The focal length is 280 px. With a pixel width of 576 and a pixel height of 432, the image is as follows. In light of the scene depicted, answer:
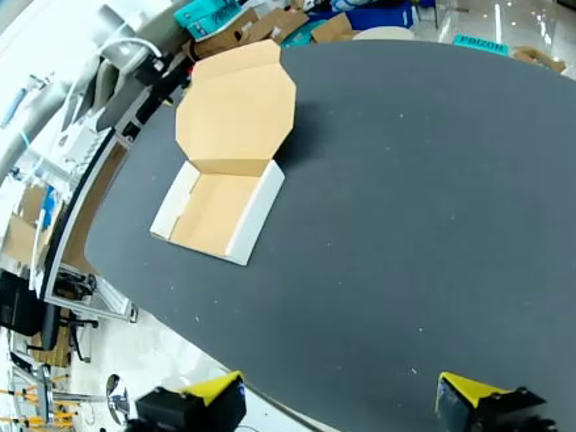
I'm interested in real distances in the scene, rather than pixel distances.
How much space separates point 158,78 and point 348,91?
20.26 inches

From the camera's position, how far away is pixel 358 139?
385 millimetres

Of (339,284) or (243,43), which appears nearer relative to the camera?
(339,284)

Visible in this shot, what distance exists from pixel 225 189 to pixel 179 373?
127.6cm

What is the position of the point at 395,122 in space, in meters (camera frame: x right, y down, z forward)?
(0.152, -0.146, 0.375)

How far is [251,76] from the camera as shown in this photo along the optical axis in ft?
1.20

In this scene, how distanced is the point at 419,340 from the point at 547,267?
175mm

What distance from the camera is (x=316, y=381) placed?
10.04 inches

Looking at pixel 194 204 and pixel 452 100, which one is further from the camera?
pixel 194 204

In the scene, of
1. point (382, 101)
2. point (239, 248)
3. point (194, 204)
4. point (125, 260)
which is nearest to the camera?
point (239, 248)

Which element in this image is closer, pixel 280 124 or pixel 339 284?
pixel 339 284

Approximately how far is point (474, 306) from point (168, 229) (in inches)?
18.64

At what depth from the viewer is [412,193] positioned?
1.017 feet

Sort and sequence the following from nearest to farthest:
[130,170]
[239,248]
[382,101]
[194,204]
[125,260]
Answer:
[239,248] < [382,101] < [194,204] < [125,260] < [130,170]

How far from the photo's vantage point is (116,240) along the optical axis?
1.887 ft

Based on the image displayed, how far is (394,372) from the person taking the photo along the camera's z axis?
0.23m

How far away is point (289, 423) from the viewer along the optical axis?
79.7cm

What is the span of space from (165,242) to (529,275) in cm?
54.8

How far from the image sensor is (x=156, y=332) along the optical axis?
1434 mm

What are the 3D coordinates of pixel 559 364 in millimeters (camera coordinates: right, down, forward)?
(275, 138, 144)

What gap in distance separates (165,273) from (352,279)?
1.041 feet

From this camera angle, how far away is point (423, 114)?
0.36 meters

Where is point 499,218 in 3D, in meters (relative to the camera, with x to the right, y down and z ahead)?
(0.238, -0.009, 0.249)
